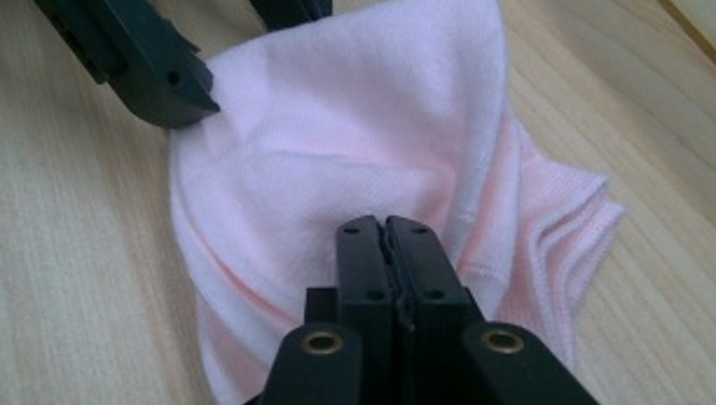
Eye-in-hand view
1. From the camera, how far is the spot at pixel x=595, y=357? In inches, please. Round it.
It's 5 inches away.
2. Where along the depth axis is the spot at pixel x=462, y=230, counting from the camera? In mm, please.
The camera is 98 millimetres from the spot at pixel x=462, y=230.
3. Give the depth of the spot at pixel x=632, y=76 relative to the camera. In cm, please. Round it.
About 16 centimetres from the camera.
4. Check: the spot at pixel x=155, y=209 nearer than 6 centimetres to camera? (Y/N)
N
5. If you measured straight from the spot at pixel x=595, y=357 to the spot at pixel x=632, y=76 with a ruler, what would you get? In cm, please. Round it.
About 9 centimetres, straight-line.
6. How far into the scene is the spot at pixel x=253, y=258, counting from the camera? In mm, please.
Somewhere near 99 millimetres.
